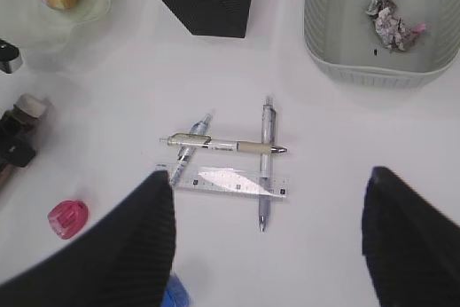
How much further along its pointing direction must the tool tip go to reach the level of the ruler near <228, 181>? About 0.304 metres.
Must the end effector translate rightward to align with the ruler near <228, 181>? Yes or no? no
